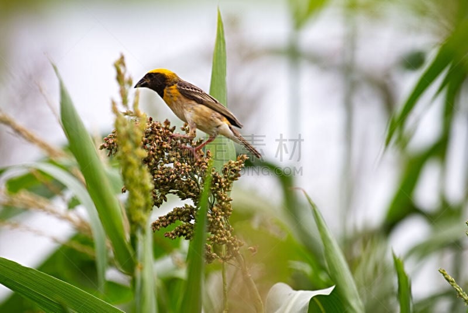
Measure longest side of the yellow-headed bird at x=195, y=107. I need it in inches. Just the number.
5.8

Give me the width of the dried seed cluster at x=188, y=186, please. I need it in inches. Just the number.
4.3

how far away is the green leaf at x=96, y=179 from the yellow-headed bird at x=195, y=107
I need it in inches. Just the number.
6.3

